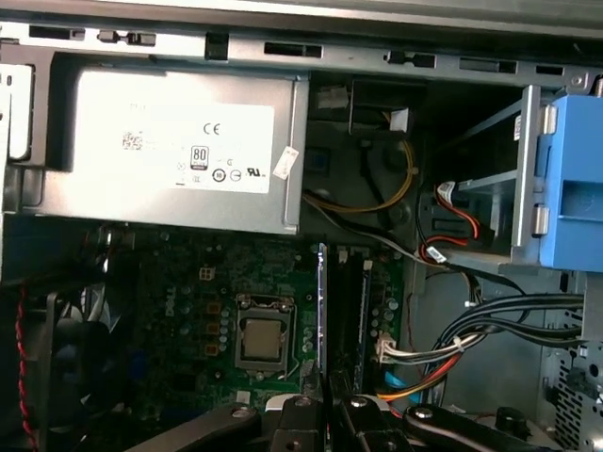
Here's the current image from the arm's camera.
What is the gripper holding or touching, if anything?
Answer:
A thin upright stick, likely a RAM module
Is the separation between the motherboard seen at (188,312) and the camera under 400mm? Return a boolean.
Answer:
True
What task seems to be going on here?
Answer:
Installing or removing a computer memory stick
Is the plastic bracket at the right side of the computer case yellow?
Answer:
No, the plastic bracket on the right is blue.
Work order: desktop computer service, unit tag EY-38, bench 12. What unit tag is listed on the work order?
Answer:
The unit tag listed is EY-38.
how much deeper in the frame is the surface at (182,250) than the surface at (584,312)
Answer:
How much farther the surface at (182,250) is than the surface at (584,312) from the camera: 145mm.
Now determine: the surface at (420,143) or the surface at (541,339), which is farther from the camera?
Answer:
Ranking the surface at (420,143) and the surface at (541,339) by depth, the farther comes out as the surface at (420,143).
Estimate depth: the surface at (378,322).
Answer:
From the lens, the surface at (378,322) is about 319mm away.
